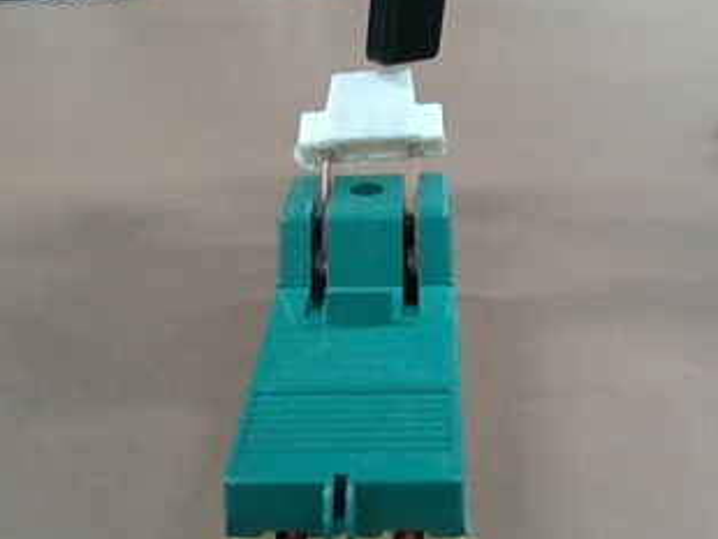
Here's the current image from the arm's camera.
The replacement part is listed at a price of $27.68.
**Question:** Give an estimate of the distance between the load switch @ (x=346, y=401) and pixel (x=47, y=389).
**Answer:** 10.5 cm.

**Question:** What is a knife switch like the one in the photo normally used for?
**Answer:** It is used to connect or disconnect an electrical circuit by hand.

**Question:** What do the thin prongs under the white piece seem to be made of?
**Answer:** They seem to be made of a copper-coloured metal.

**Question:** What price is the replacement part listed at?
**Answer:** $27.68

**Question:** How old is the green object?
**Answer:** The photo can't show its age.

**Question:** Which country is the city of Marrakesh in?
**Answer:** Morocco

